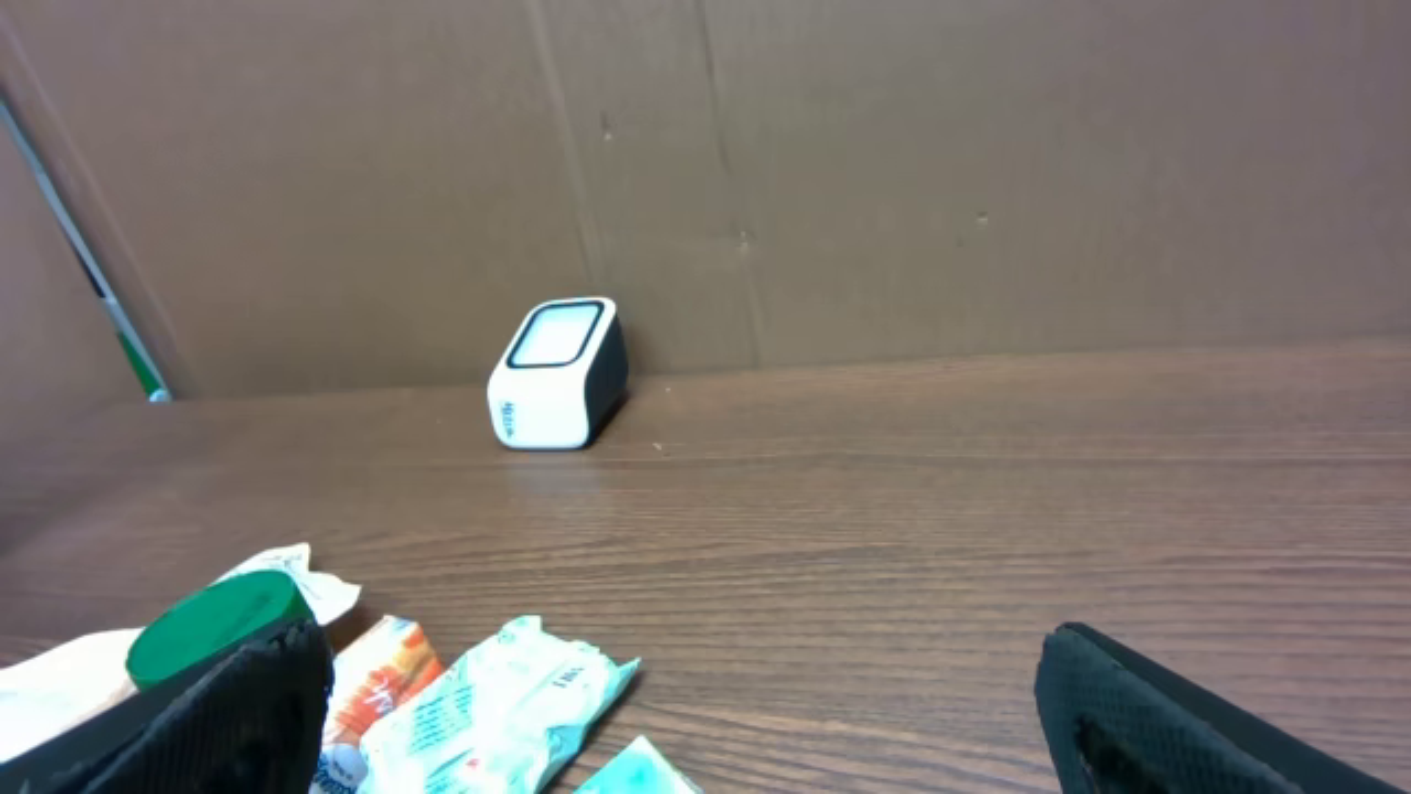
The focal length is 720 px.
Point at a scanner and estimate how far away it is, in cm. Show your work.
Position in the image: (558, 373)
Edge pixels: (487, 381), (630, 370)
Size in pixels = √((630 - 487)² + (381 - 370)²) = 143 px
Physical size ≈ 12.3 cm
Distance from the camera = focal length · physical size / size in pixels = 720 · 12.3 / 143 = 61.9 cm
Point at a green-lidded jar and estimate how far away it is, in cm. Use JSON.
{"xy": [210, 625], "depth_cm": 30.2}
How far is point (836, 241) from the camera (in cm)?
59.5
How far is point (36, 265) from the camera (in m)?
0.926
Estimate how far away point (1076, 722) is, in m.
0.085
